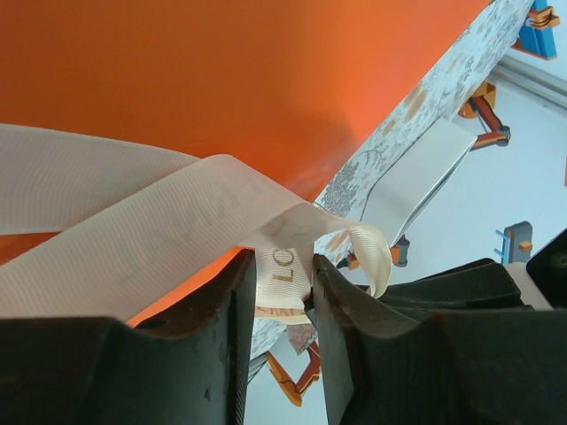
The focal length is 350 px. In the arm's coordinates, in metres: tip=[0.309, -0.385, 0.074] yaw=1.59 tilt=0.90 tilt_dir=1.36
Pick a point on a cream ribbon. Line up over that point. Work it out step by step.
Cream ribbon: at (143, 214)
Going straight down, the gripper lands at: (283, 256)
Offset right in the image ≈ -0.033 m
Offset up in the image ≈ 0.056 m
Image right, in the arm's axes = (cos(yaw), sin(yaw)) = (cos(1.59), sin(1.59)) = (-0.019, 1.000)
Image up, in the arm's axes = (-sin(yaw), cos(yaw)) = (-1.000, -0.019)
Move = offset right × image right + offset up × image up = -0.033 × (-0.019, 1.000) + 0.056 × (-1.000, -0.019) = (-0.055, -0.034) m
New position = tip + move = (0.309, -0.385) + (-0.055, -0.034) = (0.254, -0.419) m
Distance to move = √((-0.055)² + (-0.034)²) = 0.065 m
Lined up before moving (within 0.02 m)? 0.065 ≥ 0.02, so no
